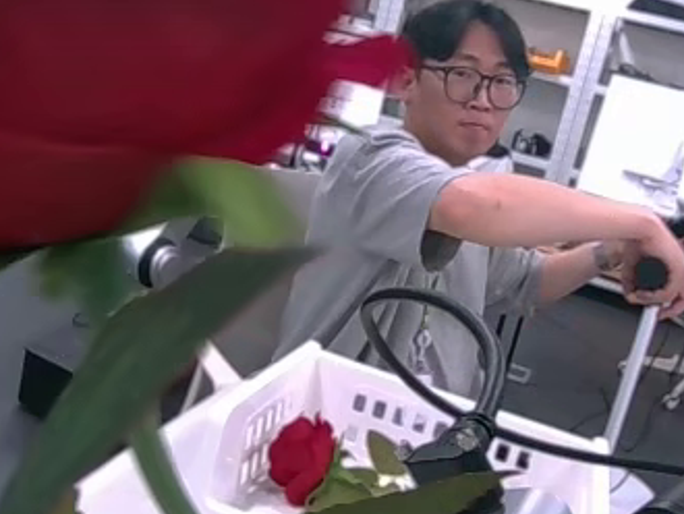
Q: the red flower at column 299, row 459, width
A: I'd estimate 2.5 in.
